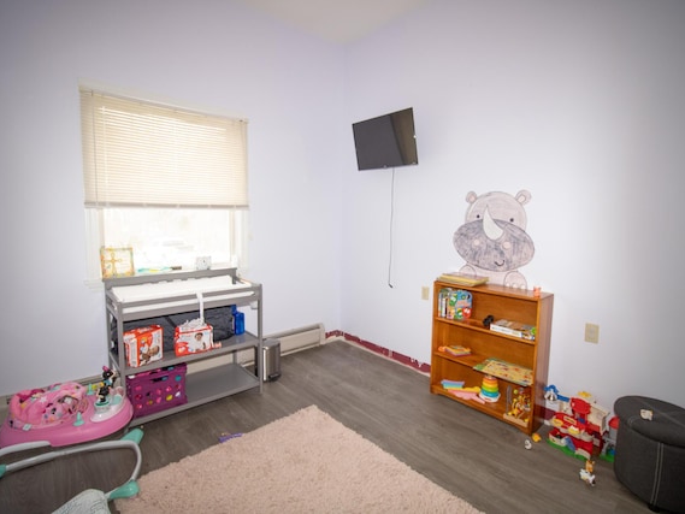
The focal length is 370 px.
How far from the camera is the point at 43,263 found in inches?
92.6

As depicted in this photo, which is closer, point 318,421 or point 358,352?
point 318,421

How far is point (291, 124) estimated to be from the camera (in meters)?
3.43

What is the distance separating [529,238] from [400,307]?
129cm

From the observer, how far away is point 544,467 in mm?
2004

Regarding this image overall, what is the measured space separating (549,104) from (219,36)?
247 centimetres

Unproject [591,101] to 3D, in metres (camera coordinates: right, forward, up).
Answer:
(1.45, 2.16, 0.90)

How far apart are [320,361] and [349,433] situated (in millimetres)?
1152

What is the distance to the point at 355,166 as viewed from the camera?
3.67 m

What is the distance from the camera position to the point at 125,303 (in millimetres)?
2178

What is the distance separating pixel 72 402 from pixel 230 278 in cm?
123

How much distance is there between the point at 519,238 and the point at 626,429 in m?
1.21

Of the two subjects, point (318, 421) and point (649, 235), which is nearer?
point (649, 235)

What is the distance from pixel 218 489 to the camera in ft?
5.96

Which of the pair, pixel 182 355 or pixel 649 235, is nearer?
pixel 649 235

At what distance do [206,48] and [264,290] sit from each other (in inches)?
79.3

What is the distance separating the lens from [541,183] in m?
2.41

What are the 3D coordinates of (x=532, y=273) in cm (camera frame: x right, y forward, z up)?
(128, 250, -11)

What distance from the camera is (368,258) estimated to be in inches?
144

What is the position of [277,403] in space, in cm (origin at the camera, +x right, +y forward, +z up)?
(-46, 265, -105)

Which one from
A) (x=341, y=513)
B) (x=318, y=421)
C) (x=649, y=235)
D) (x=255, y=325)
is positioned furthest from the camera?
(x=255, y=325)

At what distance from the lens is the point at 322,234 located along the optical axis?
3.77 meters

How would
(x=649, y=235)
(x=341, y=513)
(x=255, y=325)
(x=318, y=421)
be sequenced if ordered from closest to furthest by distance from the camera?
(x=341, y=513), (x=649, y=235), (x=318, y=421), (x=255, y=325)
